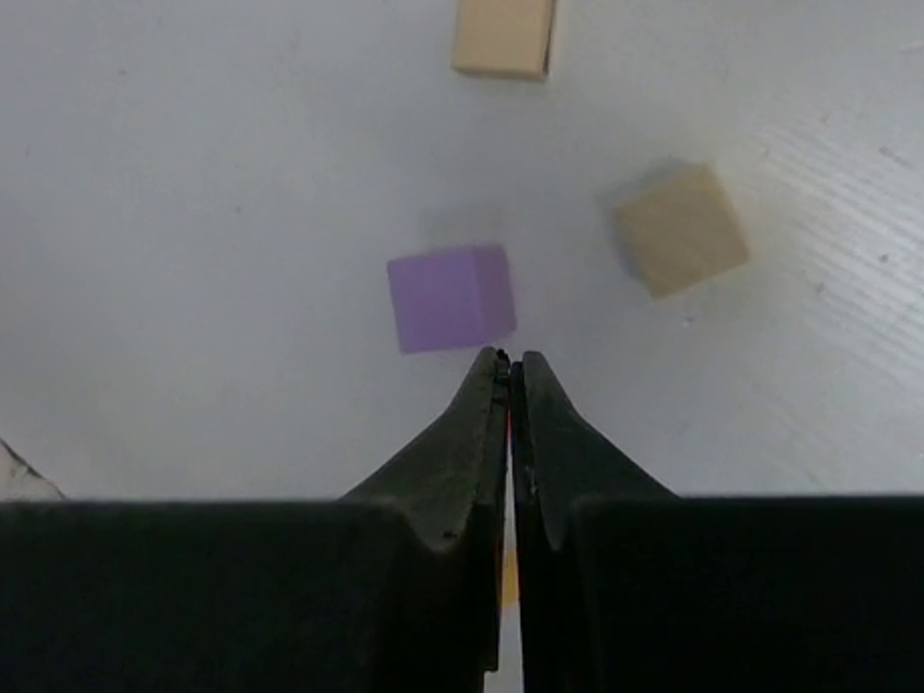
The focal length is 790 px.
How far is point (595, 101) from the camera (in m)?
0.253
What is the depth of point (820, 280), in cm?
23.4
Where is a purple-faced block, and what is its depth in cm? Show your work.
Pixel: (452, 296)
Edges: (392, 307), (512, 290)
Size in the image = √((512 − 392)² + (307 − 290)²) = 121 px
True size ≈ 3.9 cm
Depth = focal length × true size ÷ size in the image = 790 × 3.9 ÷ 121 = 25.5 cm
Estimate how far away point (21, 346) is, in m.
0.324
